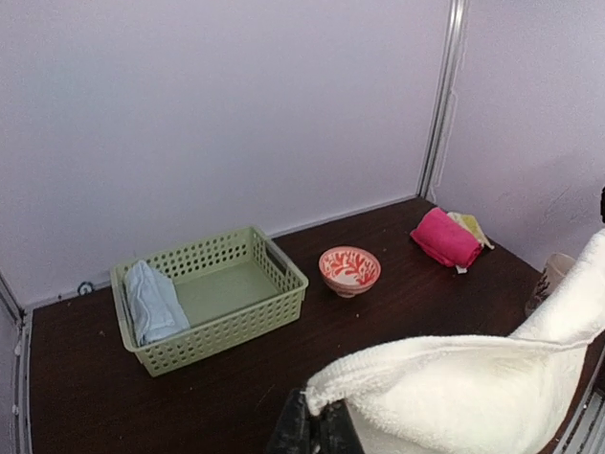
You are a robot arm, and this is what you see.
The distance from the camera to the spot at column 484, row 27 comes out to 68.5cm.
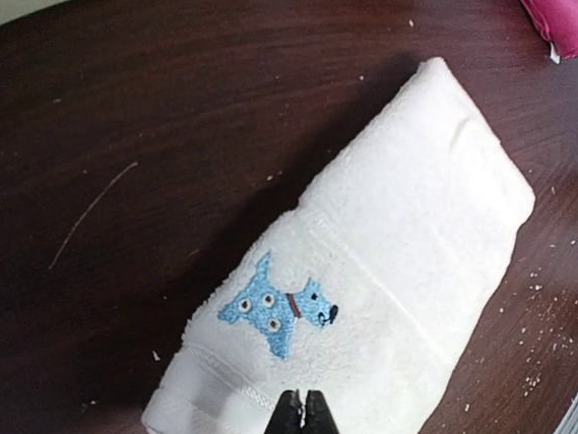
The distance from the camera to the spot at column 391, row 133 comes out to 15.6cm.
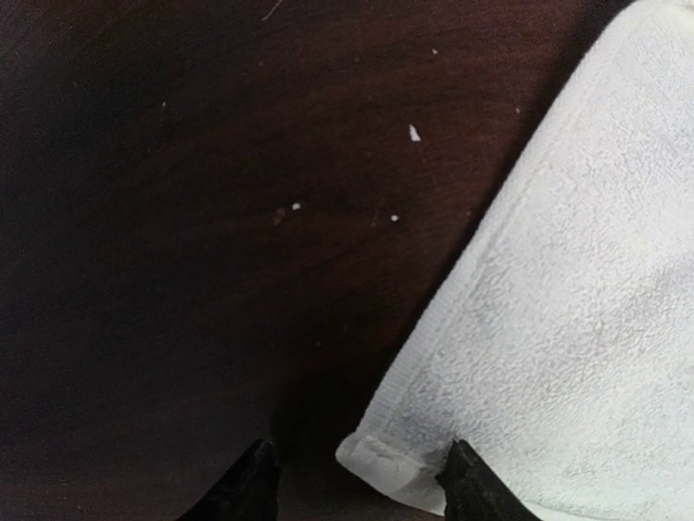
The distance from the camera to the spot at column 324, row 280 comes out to 9.0cm.
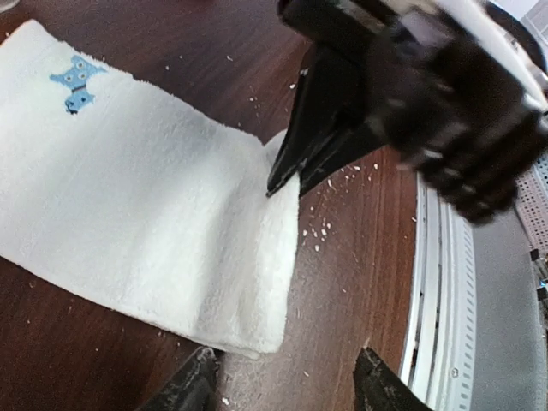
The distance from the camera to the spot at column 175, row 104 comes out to 18.3cm.
